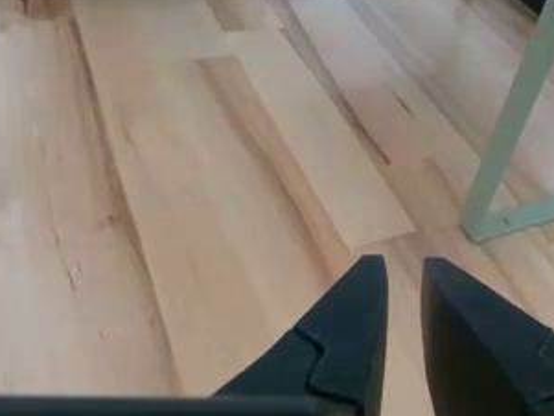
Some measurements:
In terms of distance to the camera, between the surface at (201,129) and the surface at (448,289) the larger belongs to the surface at (201,129).
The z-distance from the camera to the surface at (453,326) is 0.083 m.
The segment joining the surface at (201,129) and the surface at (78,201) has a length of 0.082 m.
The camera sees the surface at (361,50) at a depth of 0.432 m.
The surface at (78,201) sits 0.303 m from the camera.
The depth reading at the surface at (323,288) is 0.280 m.
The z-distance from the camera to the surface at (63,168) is 0.318 m.
